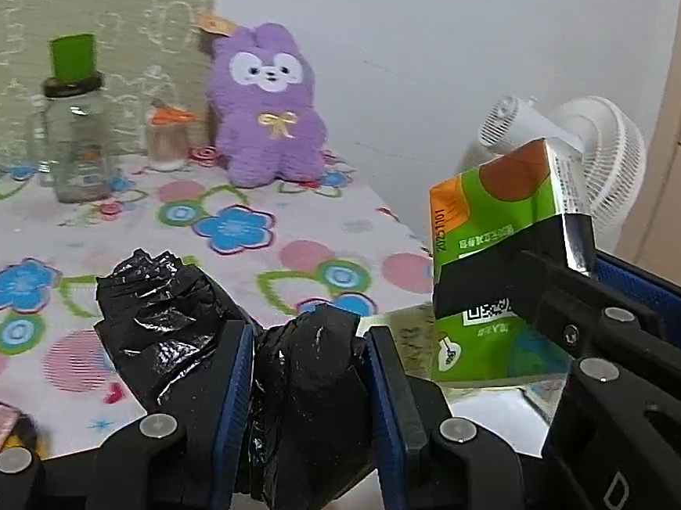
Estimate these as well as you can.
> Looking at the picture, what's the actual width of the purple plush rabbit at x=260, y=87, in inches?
Somewhere near 5 in.
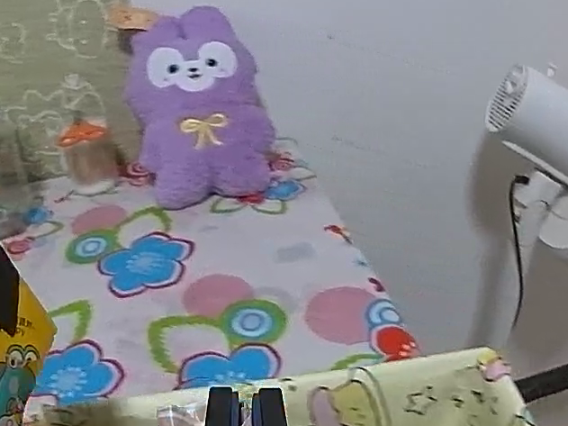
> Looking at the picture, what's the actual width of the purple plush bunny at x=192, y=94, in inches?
Somewhere near 5 in.
